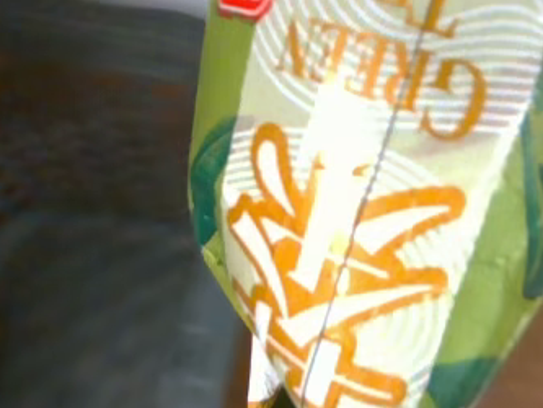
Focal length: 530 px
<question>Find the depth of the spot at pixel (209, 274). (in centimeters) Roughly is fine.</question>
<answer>48 centimeters</answer>
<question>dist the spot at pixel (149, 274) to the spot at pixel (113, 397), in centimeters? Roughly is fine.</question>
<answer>10 centimeters</answer>
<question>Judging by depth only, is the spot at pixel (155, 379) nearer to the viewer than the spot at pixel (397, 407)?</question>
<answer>no</answer>
